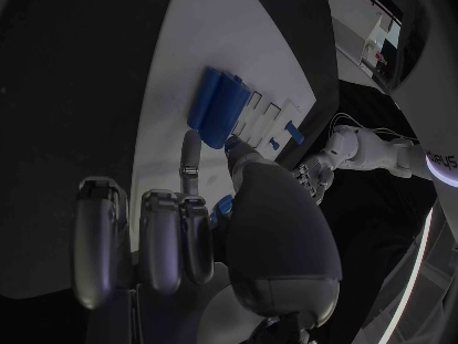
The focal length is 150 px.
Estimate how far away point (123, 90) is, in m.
0.09
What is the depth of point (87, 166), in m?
0.11
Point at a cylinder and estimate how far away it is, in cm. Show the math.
Position in the image: (215, 108)
Endpoints: (195, 97), (237, 119)
Apparent size = sqrt((237 - 195)**2 + (119 - 97)**2) = 47 px
True size ~ 4.1 cm
Depth = focal length * true size / apparent size = 150 * 4.1 / 47 = 13.1 cm
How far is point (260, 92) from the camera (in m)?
0.17
